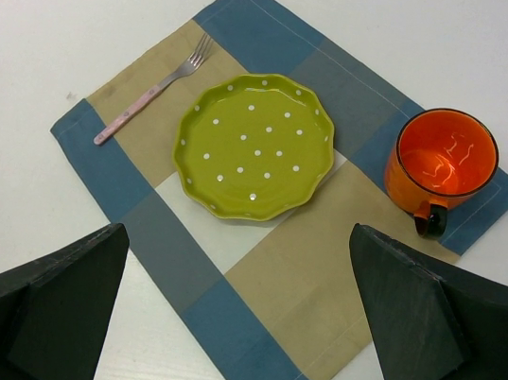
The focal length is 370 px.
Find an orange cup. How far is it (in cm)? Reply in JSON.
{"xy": [444, 155], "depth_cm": 40.4}
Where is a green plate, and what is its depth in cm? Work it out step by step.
Position in the image: (254, 149)
Edge pixels: (181, 180), (326, 114)
Size in the image = √((326 - 181)² + (180 - 114)²) = 159 px
Actual size ≈ 18.9 cm
Distance from the camera = focal length · actual size / size in the image = 370 · 18.9 / 159 = 44.0 cm
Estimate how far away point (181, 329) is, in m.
0.402
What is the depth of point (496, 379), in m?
0.064
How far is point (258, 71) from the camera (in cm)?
49.9
